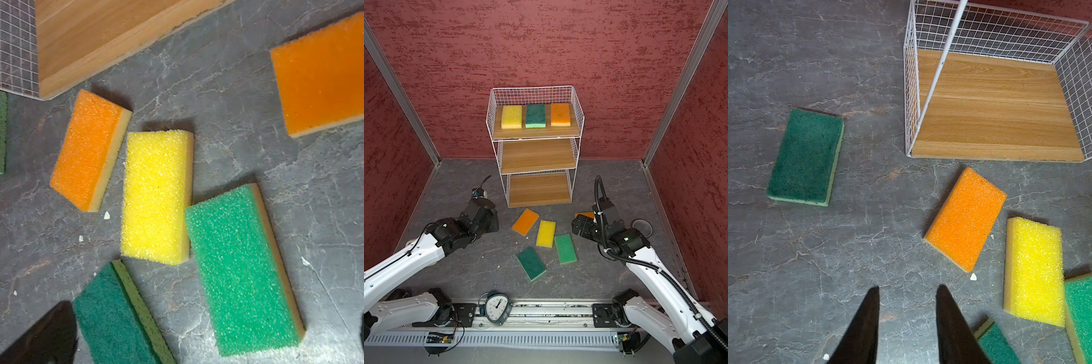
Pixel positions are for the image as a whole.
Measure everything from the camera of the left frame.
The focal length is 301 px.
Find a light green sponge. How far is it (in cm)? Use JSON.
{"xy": [243, 270], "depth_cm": 24.1}
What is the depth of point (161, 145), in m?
0.286
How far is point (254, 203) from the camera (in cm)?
24.3
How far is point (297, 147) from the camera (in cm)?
25.0
